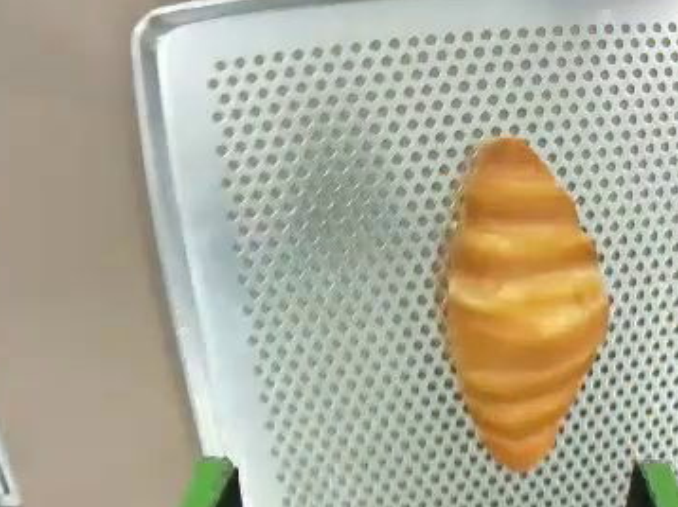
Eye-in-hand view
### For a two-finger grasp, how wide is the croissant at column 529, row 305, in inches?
2.6 inches.

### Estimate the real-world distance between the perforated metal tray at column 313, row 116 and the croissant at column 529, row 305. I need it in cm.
11.8 centimetres.

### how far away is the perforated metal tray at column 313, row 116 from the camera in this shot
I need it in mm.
278 millimetres.

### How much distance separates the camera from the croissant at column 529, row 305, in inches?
10.4 inches.

